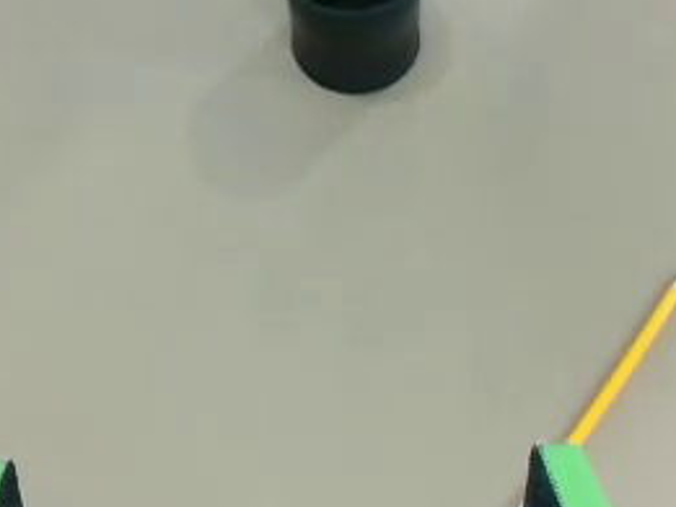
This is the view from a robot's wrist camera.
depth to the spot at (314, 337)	538 millimeters
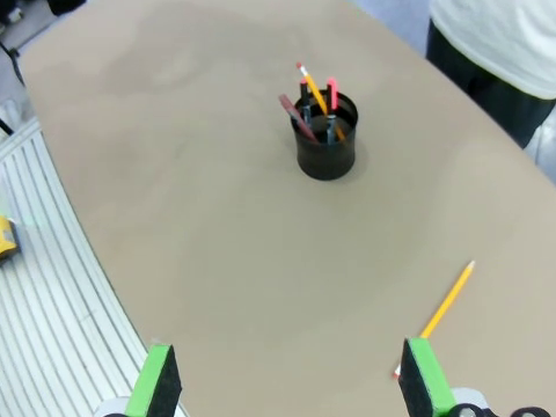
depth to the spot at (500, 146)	571 millimeters
